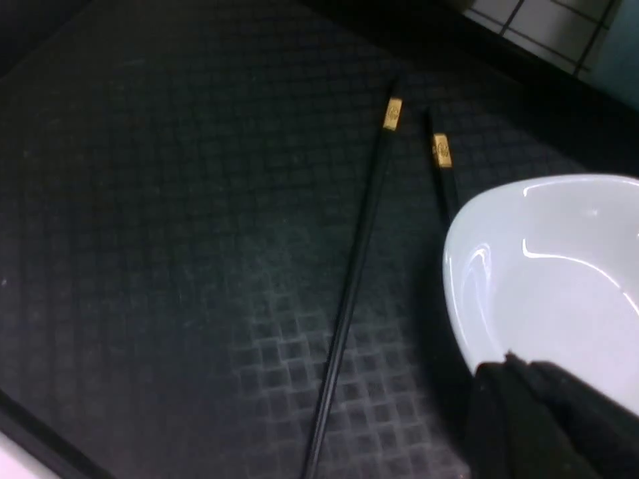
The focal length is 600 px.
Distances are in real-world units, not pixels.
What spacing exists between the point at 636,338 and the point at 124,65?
0.283 metres

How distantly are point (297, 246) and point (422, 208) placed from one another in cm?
6.7

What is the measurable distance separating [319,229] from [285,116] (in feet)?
0.221

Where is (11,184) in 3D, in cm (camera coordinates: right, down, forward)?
(-14.3, -2.6, 27.7)

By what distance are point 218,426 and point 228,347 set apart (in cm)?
3.3

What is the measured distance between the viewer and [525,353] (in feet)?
0.881

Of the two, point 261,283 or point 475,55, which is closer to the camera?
point 261,283

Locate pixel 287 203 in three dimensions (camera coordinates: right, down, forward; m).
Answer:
(-0.015, -0.017, 0.293)

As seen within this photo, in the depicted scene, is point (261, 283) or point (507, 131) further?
point (507, 131)

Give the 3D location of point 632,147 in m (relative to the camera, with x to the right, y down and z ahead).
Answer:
(0.169, -0.050, 0.337)

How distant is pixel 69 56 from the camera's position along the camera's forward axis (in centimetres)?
31.4

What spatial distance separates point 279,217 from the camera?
11.36 inches

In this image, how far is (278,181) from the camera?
0.298 m

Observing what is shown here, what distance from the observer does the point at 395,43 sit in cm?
34.8

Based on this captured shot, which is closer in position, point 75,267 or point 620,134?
point 75,267

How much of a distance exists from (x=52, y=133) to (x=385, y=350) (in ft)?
0.625

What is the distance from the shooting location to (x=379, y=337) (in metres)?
0.269

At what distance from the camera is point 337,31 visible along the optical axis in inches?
13.63

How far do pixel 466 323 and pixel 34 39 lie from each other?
0.846 ft

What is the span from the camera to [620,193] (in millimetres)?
283

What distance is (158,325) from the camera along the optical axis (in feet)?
0.844
